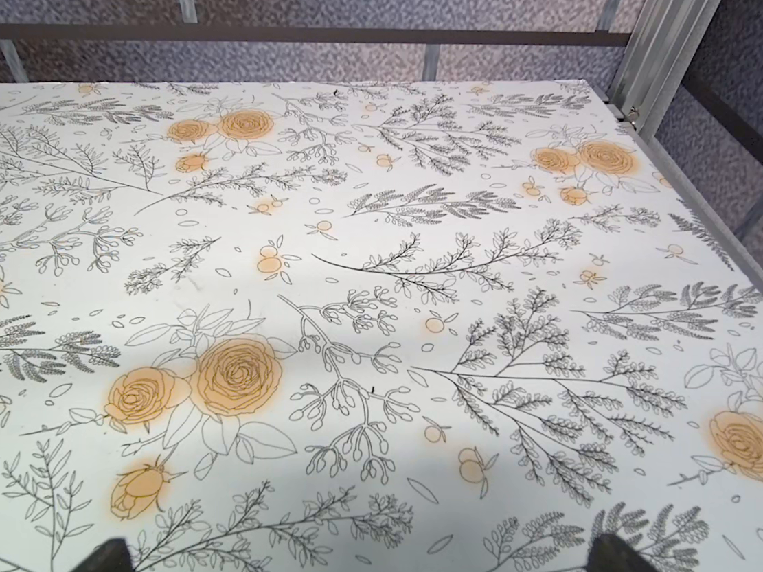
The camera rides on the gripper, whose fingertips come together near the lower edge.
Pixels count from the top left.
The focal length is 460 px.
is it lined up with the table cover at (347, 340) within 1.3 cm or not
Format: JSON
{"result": false}
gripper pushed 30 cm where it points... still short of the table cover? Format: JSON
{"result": false}
